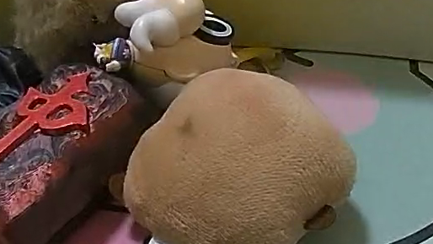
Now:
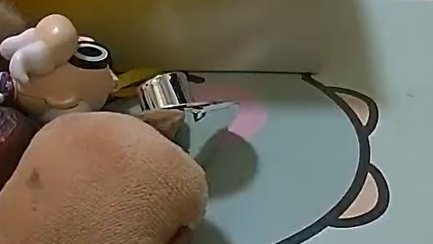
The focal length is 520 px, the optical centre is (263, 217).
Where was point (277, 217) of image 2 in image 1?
[398, 211]
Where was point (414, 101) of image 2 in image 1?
out of view
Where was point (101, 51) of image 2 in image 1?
[225, 26]
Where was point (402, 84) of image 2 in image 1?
out of view
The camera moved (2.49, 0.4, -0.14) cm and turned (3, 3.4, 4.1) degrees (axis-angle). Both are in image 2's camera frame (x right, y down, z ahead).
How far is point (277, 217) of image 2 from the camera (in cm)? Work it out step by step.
In image 1: (398, 211)
Lens distortion: small
Without the rotation = (398, 211) rotated by (-3, -3.4, -4.1) degrees = (366, 230)
Shift in x = 366 - 277 = 89 px
Pixels from centre = 366 - 263 = 103 px
Depth = (focal length * move right - pixels from centre * move ahead) / shift = (520 * 2.49 - 103 * (-0.14)) / 89 = (1294.8 - (-14.42)) / 89 = 1309.22 / 89 = 14.7 cm
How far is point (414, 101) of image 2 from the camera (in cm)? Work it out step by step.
In image 1: out of view, so can't triangulate
Depth ≈ 18.0 cm
